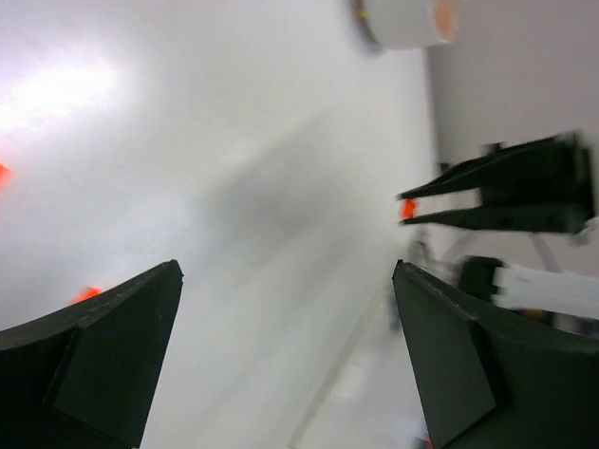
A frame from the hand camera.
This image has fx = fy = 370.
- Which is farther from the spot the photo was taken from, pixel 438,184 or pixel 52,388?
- pixel 438,184
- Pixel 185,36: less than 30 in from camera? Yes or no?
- yes
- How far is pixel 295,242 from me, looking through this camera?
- 16.0 in
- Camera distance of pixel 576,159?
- 9.8 in
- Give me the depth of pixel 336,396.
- 19.7 in
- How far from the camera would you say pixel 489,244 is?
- 36.0 in
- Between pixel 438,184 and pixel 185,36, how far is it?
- 9.0 in
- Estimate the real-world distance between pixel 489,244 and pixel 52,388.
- 38.9 in
